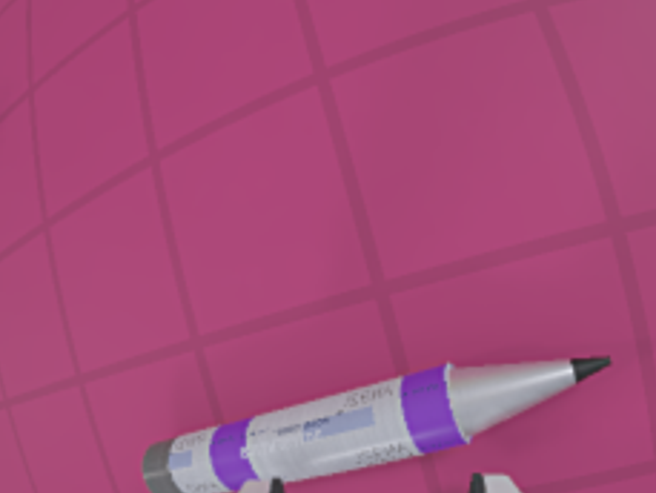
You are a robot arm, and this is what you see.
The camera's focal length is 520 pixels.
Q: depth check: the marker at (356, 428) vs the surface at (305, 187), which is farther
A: surface at (305, 187)
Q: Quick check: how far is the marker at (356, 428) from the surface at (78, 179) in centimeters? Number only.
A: 13.2
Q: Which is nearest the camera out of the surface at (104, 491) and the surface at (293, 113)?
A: surface at (293, 113)
